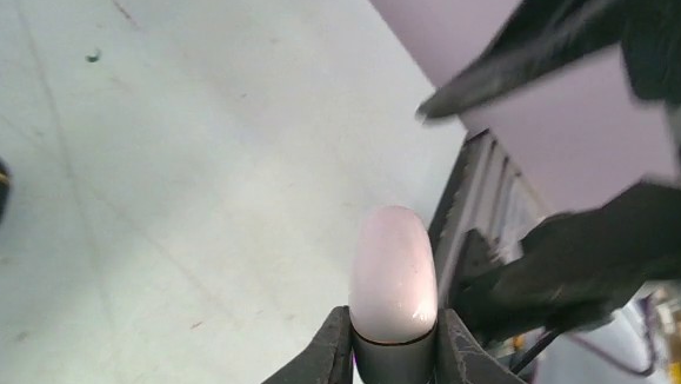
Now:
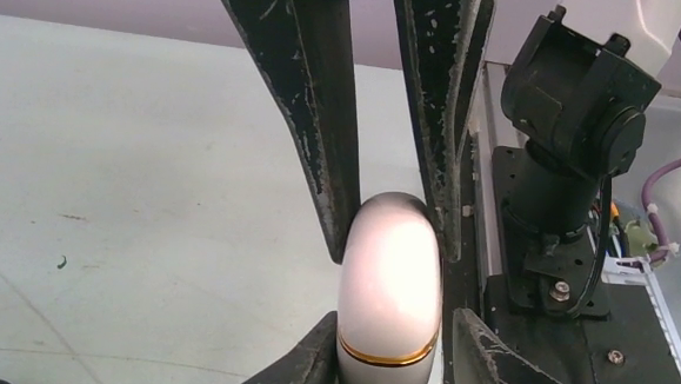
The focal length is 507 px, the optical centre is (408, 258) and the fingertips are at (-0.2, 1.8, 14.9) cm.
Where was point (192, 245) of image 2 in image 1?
[222, 135]
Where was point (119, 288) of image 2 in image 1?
[140, 129]
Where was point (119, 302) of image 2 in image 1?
[135, 145]
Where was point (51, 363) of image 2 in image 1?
[43, 165]
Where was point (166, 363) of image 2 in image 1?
[155, 245]
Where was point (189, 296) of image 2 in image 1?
[201, 188]
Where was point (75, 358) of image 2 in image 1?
[70, 178]
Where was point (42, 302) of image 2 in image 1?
[58, 87]
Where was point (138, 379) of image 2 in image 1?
[124, 245]
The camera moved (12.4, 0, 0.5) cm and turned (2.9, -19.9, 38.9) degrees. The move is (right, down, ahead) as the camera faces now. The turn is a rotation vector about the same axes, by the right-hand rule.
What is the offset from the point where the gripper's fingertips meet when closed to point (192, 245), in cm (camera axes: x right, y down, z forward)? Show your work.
Same point in image 1: (222, 135)
Lens distortion: small
With the camera's turn undone = (222, 135) rotated by (-2.9, 19.9, -38.9) degrees = (370, 245)
Disparity in x = 370 − 192 = 178 px
Pixels from centre = 370 − 408 = -38 px
Depth = (focal length × move right − pixels from centre × move ahead) ÷ disparity = (507 × 12.4 − (-38) × 0.5) ÷ 178 = (6286.8 − (-19)) ÷ 178 = 6305.8 ÷ 178 = 35.4 cm
Right of the camera = (x − centre x) × depth ÷ focal length = (192 − 408) × 35.4 ÷ 507 = -15.1 cm
Down from the camera = (y − centre y) × depth ÷ focal length = (245 − 258) × 35.4 ÷ 507 = -0.9 cm
Offset = (right, down, depth) − fingertips = (-15.1, -0.9, 35.4) − (-0.2, 1.8, 14.9) = (-14.9, -2.7, 20.5) cm
Would the fingertips close on that exact spot? no
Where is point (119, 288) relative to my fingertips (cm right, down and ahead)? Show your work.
Same point in image 1: (140, 129)
Lens distortion: small
With the camera's turn undone = (140, 129) rotated by (-2.9, 19.9, -38.9) degrees = (316, 287)
Disparity in x = 316 − 119 = 197 px
Pixels from centre = 316 − 408 = -92 px
Depth = (focal length × move right − pixels from centre × move ahead) ÷ disparity = (507 × 12.4 − (-92) × 0.5) ÷ 197 = (6286.8 − (-46)) ÷ 197 = 6332.8 ÷ 197 = 32.1 cm
Right of the camera = (x − centre x) × depth ÷ focal length = (119 − 408) × 32.1 ÷ 507 = -18.3 cm
Down from the camera = (y − centre y) × depth ÷ focal length = (288 − 258) × 32.1 ÷ 507 = 1.9 cm
Offset = (right, down, depth) − fingertips = (-18.3, 1.9, 32.1) − (-0.2, 1.8, 14.9) = (-18.1, 0.1, 17.2) cm
Would the fingertips close on that exact spot? no
